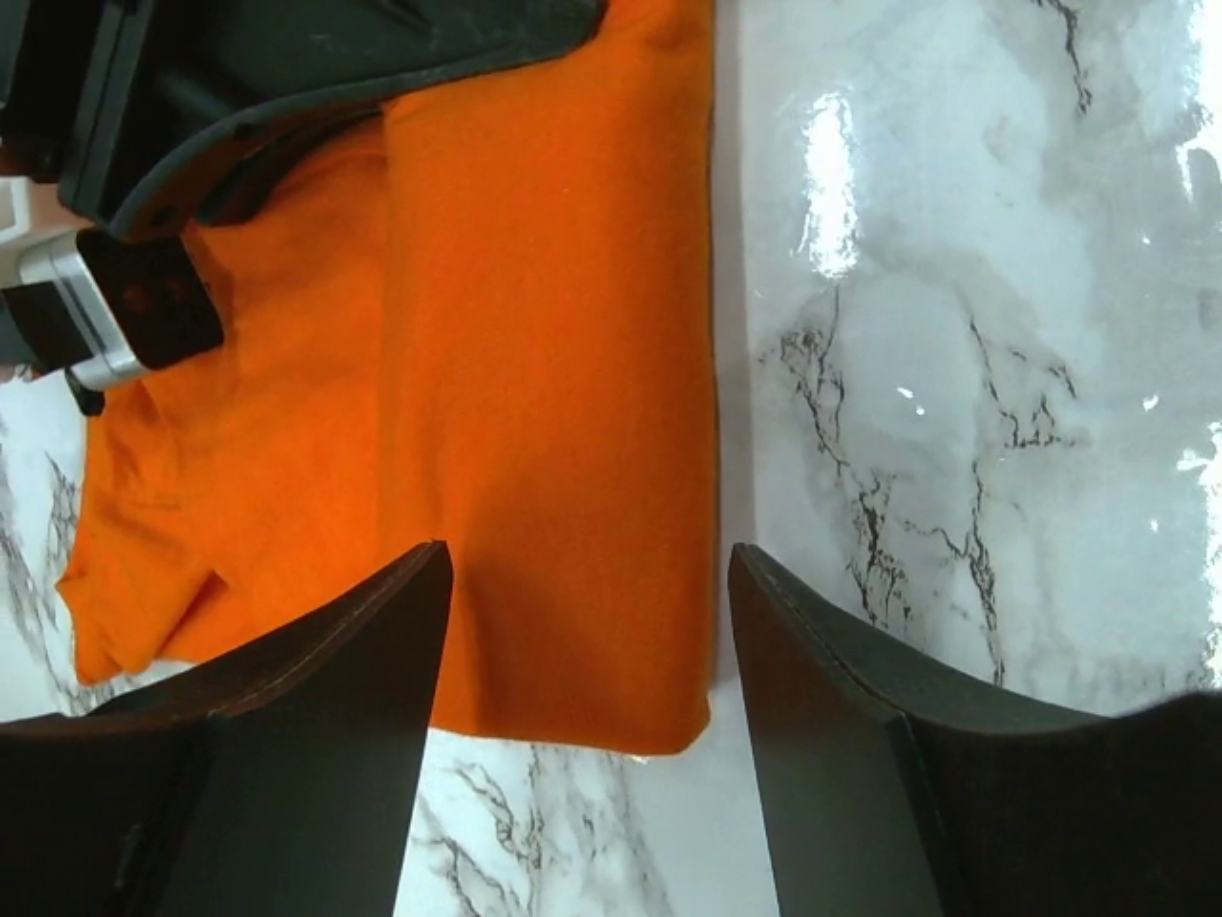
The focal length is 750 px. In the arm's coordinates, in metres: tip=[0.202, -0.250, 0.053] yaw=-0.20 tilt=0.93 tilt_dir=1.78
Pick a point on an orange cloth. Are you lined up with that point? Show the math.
Orange cloth: pixel (464, 362)
Spot straight below the gripper: (598, 557)
Error right in the picture ≈ -0.031 m
Error up in the picture ≈ 0.041 m
Picture right, in the arm's axes = (cos(yaw), sin(yaw)) = (cos(-0.20), sin(-0.20)) = (0.980, -0.199)
Picture up, in the arm's axes = (-sin(yaw), cos(yaw)) = (0.199, 0.980)
Move = error right × picture right + error up × picture up = -0.031 × (0.980, -0.199) + 0.041 × (0.199, 0.980) = (-0.022, 0.046) m
Goal = tip + move = (0.202, -0.250) + (-0.022, 0.046) = (0.180, -0.204) m
Distance to move = √((-0.022)² + 0.046²) = 0.051 m
Lined up (within 0.02 m)? 0.051 ≥ 0.02, so no
